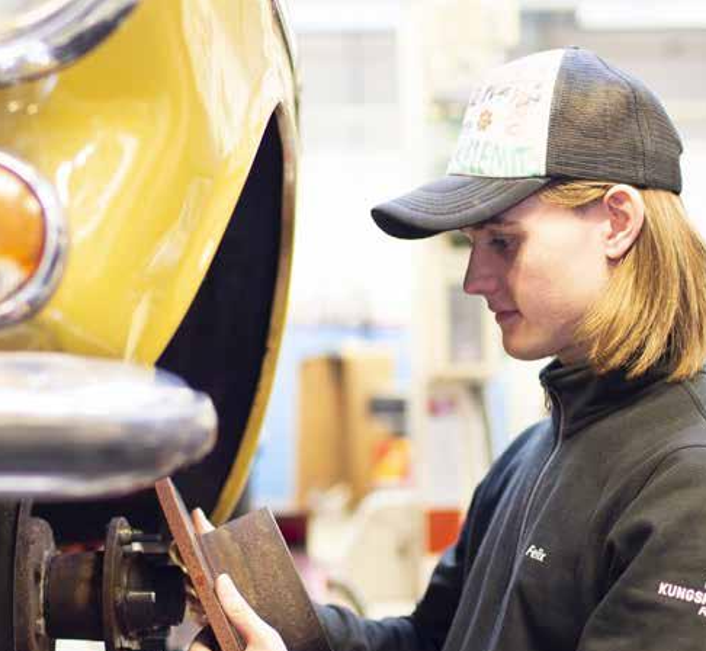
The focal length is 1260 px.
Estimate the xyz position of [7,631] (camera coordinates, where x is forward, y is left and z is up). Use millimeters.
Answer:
(1170, 312, -278)

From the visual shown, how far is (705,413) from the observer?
1.17m

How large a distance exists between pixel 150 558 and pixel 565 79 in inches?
24.0

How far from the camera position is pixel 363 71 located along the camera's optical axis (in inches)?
445

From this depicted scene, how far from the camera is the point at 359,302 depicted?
10.6m

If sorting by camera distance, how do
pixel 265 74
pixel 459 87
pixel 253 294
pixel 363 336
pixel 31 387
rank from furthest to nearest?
pixel 363 336 > pixel 459 87 > pixel 253 294 > pixel 265 74 > pixel 31 387

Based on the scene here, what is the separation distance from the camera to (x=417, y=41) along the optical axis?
4690 mm

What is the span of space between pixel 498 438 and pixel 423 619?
19.6 ft

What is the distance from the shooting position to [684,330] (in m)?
1.22

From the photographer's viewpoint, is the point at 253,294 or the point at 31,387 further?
the point at 253,294

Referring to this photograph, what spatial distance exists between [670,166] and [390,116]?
388 inches

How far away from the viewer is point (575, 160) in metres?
1.19

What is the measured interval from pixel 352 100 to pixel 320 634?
10.3 meters

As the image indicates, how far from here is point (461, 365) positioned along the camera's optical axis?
16.7 feet

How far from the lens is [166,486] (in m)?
1.07

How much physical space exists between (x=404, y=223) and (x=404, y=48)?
13.6 feet

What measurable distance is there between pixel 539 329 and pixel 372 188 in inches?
389

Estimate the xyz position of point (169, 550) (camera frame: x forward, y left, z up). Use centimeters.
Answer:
(119, 17, -21)

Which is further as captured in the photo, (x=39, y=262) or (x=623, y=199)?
(x=623, y=199)

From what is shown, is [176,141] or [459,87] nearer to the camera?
[176,141]

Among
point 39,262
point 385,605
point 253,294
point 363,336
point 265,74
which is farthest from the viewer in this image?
point 363,336

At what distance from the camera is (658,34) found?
1119cm

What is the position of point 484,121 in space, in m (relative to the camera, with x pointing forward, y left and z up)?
(1.27, -0.13, 0.21)
